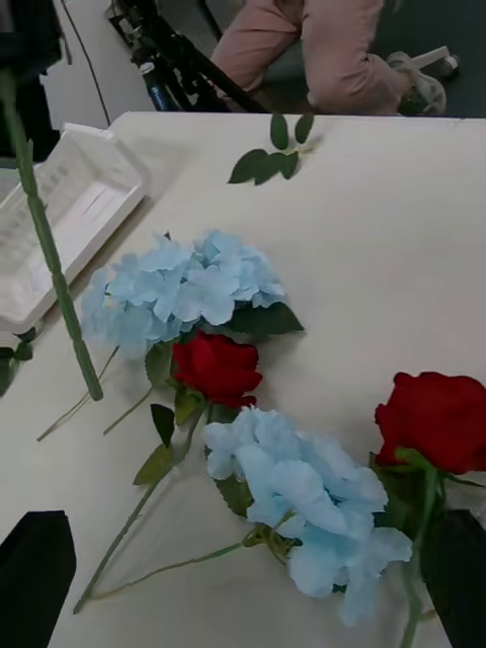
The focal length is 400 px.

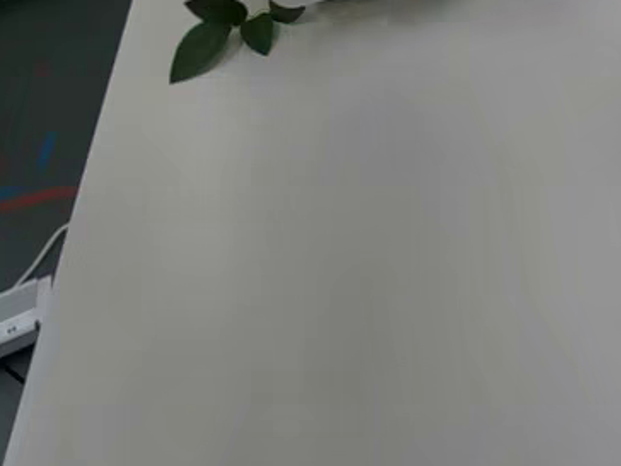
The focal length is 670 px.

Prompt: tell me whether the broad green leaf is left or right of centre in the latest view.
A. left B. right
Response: A

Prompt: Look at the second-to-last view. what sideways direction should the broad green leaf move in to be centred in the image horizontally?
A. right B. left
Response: A

